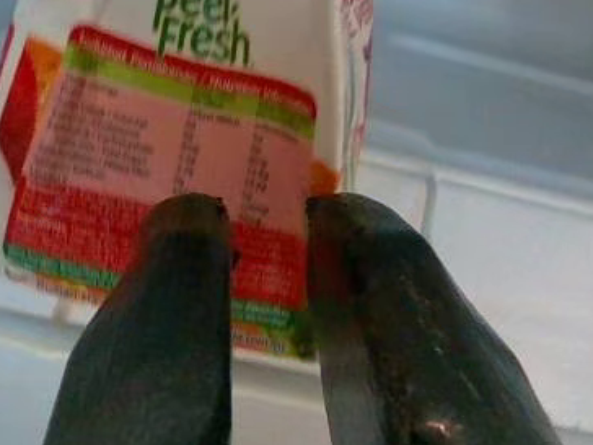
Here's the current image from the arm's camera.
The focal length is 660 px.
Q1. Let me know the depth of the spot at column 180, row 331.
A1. 67 millimeters

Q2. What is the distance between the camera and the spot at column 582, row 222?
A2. 241 millimeters

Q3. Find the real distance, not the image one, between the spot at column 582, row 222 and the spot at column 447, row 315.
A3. 191 millimeters

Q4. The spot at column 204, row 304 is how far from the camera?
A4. 70 millimeters

